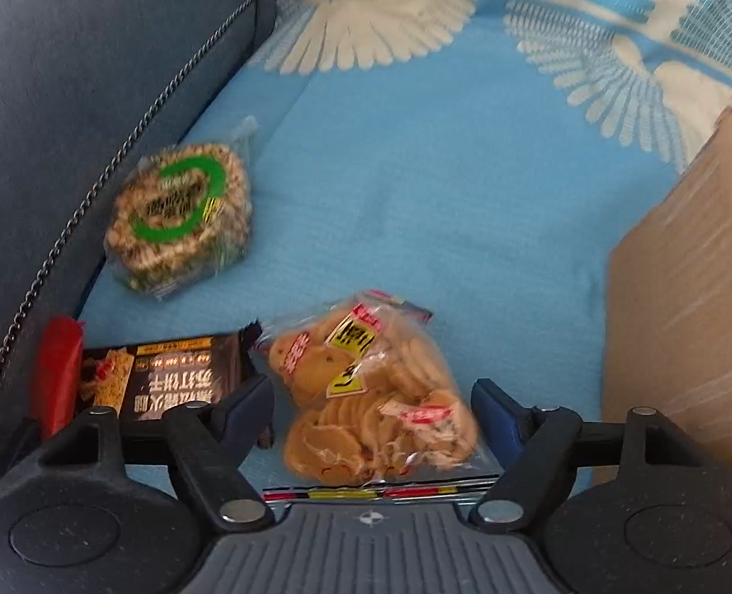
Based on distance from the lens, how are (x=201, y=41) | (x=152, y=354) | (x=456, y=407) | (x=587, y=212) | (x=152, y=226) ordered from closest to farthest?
1. (x=456, y=407)
2. (x=152, y=354)
3. (x=152, y=226)
4. (x=587, y=212)
5. (x=201, y=41)

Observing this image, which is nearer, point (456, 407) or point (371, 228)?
point (456, 407)

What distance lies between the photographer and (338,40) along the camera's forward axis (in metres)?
0.29

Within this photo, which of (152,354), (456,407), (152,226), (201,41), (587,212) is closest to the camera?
(456,407)

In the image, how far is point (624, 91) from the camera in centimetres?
26.4

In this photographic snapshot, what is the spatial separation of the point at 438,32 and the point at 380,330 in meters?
0.27

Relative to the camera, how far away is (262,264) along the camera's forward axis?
20.8 centimetres

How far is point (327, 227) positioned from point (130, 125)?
0.424 ft

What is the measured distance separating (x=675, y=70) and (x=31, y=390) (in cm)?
51.1

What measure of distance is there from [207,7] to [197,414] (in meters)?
0.27

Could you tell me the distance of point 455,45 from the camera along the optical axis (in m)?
0.28

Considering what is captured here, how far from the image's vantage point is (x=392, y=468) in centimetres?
13.3

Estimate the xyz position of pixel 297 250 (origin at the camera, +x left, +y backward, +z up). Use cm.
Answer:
(3.3, -21.1, 2.3)

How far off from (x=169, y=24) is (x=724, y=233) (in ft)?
0.97

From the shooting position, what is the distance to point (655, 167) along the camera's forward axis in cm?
23.2

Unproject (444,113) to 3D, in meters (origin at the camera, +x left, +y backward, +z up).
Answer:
(-0.049, -0.252, 0.113)

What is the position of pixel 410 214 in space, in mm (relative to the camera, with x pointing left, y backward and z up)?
(-22, -218, 42)

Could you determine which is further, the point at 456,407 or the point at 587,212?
the point at 587,212

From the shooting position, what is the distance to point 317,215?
0.22m

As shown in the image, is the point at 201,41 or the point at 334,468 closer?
the point at 334,468

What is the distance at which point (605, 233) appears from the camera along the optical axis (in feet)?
0.70

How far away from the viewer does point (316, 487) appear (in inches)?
5.66

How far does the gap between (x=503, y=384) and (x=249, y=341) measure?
0.358ft
